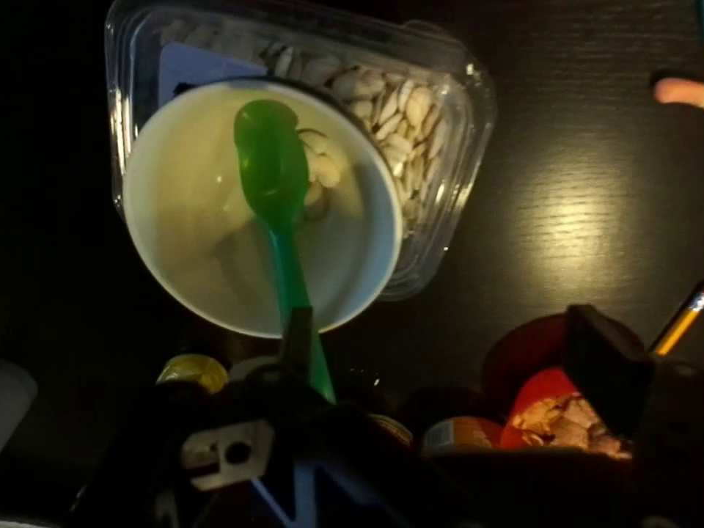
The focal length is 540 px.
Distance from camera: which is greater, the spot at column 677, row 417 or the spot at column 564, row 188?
spot at column 564, row 188

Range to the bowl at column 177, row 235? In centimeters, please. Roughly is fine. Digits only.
24

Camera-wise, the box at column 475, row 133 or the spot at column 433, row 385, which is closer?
box at column 475, row 133

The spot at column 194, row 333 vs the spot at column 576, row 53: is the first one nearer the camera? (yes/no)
no

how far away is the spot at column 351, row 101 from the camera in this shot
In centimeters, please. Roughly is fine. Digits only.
28

